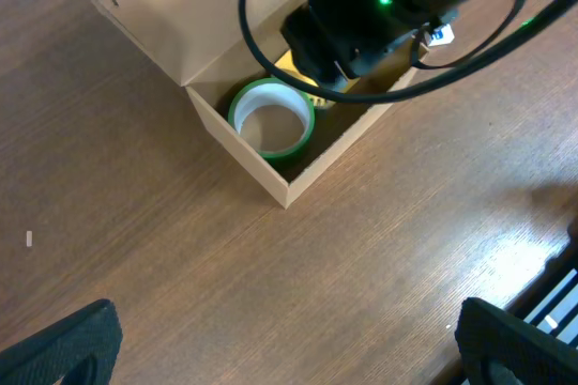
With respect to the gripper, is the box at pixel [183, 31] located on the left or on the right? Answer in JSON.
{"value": "left"}
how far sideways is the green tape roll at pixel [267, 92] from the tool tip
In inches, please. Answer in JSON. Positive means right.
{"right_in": -1.2}
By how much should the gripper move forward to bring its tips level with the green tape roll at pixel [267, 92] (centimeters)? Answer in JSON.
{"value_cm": 32.6}
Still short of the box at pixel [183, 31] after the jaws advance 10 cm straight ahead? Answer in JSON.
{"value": true}
